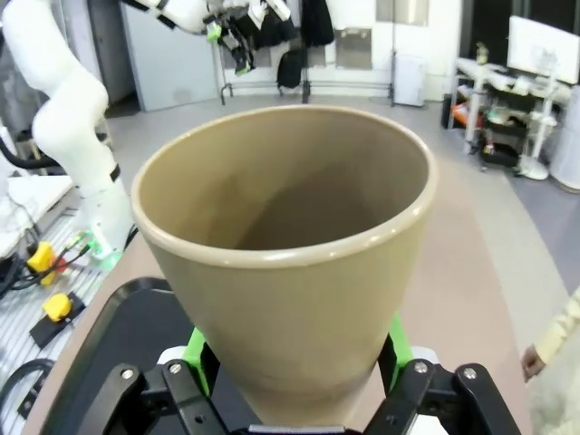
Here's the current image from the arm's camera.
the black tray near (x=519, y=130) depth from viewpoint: 2.026 meters
